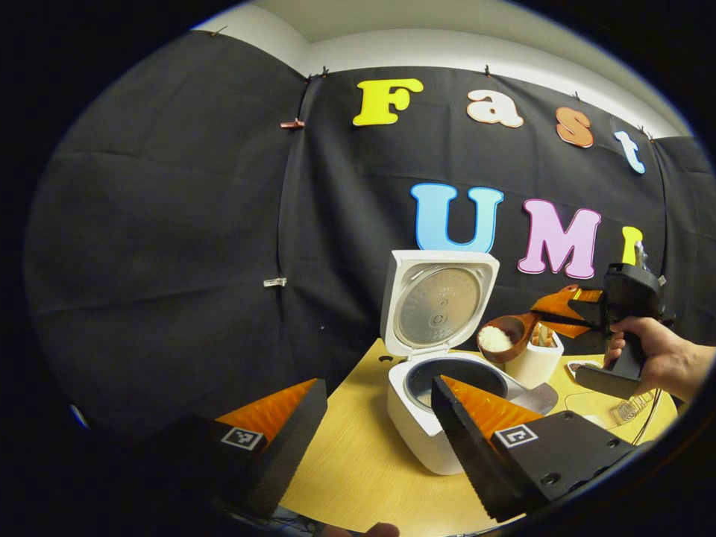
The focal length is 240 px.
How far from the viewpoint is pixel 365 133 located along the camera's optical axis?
82.3 cm

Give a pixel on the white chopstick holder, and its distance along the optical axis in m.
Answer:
(539, 365), 0.443 m

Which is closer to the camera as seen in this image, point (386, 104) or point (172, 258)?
point (172, 258)

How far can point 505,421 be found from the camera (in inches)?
2.80

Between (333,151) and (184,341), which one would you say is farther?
(333,151)

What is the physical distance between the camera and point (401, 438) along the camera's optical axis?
0.37 metres

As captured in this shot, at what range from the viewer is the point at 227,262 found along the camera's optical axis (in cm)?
70.4

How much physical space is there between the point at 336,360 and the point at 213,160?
1.04 metres

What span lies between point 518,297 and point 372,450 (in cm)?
73.1

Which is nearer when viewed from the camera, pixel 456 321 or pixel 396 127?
pixel 456 321

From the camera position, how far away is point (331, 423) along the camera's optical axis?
42.7 centimetres

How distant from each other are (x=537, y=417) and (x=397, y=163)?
3.008 ft

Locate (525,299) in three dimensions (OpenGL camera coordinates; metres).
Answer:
(0.605, -0.126, -0.704)

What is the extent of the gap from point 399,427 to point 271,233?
83.8cm

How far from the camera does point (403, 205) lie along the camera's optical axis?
32.82 inches

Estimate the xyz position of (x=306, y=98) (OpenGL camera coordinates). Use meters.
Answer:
(-0.261, 0.923, -0.842)

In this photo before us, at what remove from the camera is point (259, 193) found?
2.613 feet

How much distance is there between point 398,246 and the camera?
87.0 centimetres

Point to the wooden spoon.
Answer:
(502, 339)

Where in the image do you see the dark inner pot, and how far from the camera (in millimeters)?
(457, 373), 470 millimeters

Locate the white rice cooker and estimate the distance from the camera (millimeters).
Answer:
(416, 418), 305 millimeters
